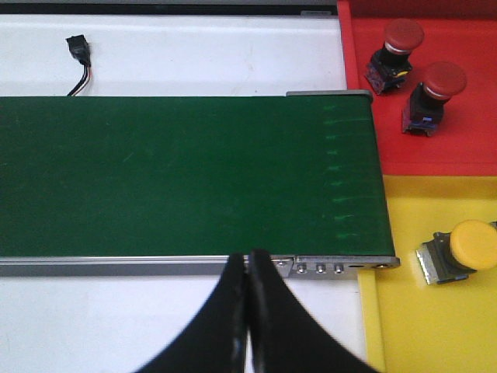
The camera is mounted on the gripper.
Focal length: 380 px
[INFO] the red button at pixel [404, 34] vertical misalignment, end effector frame (mm): 69 up
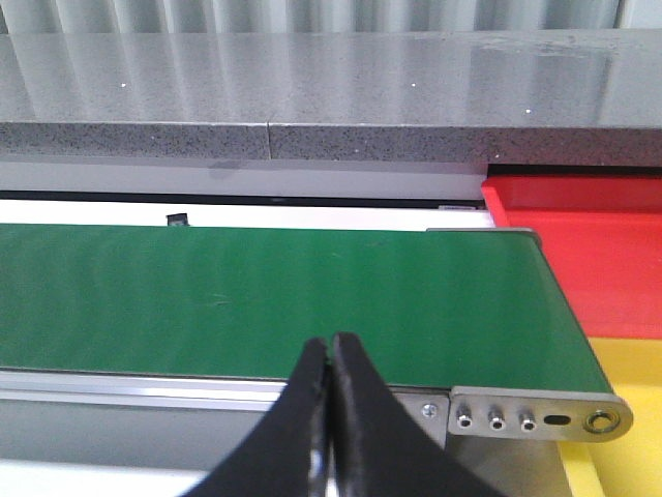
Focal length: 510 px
[INFO] the yellow tray at pixel [624, 466] vertical misalignment, end effector frame (mm): 142 down
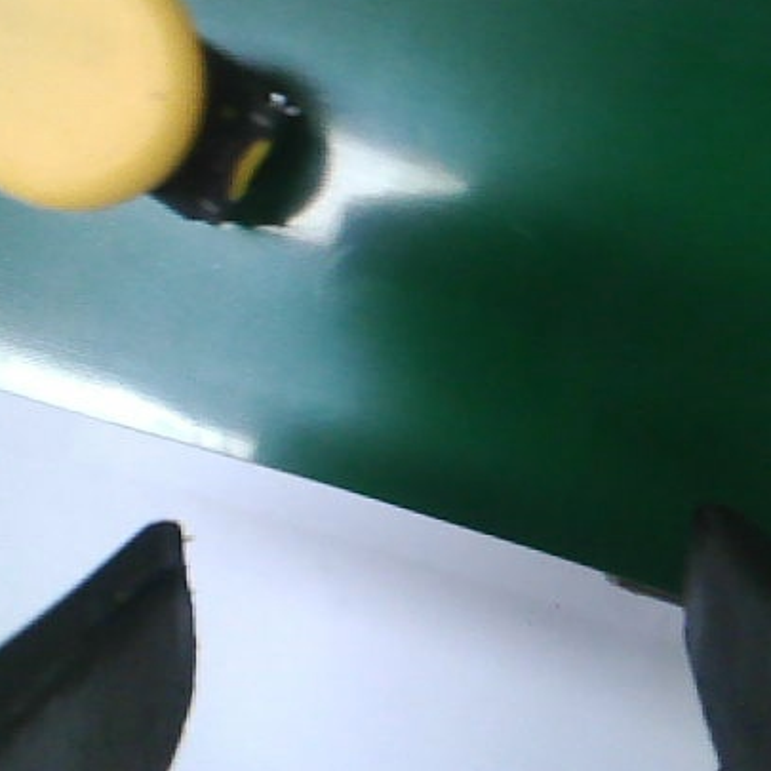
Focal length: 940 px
[INFO] the yellow button at pixel [56, 46] vertical misalignment, end effector frame (mm): 61 up
